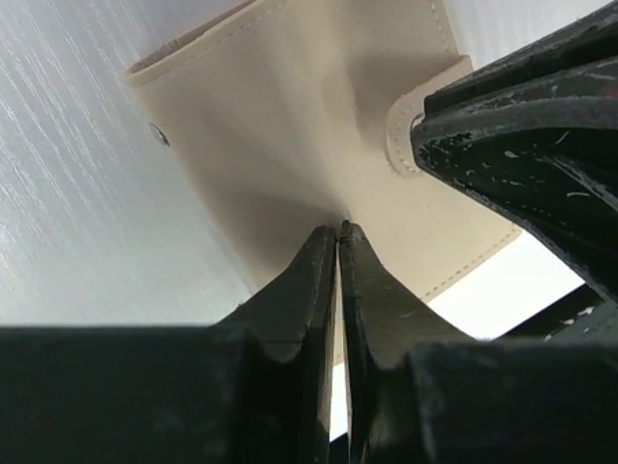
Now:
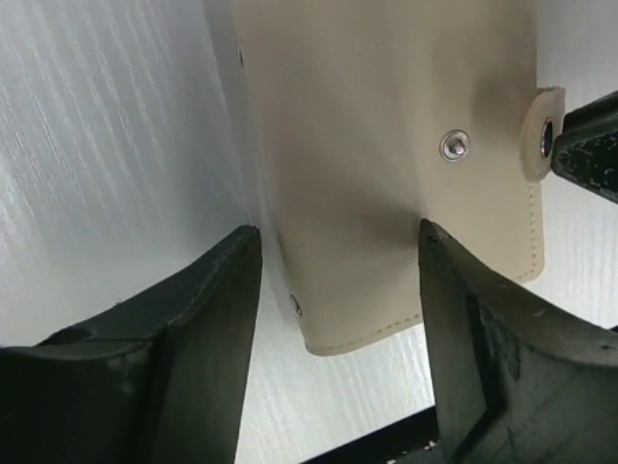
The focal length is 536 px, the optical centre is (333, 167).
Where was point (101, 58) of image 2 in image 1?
out of view
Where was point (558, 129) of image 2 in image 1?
moved
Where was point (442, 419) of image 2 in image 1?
on the gripper
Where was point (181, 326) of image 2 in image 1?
on the gripper
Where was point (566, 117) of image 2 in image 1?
moved
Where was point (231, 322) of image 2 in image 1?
on the gripper
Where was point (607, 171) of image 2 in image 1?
moved
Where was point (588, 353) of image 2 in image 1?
on the gripper
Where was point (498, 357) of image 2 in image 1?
on the gripper
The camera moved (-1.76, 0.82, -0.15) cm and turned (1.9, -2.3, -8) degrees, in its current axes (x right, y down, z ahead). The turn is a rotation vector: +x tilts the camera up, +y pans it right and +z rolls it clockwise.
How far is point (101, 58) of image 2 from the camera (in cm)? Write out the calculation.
Same point in image 1: out of view, so can't triangulate
Estimated depth ~ 12.5 cm
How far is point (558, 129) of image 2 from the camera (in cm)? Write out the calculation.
Same point in image 1: it moved, so can't triangulate
Estimated depth ~ 13.7 cm
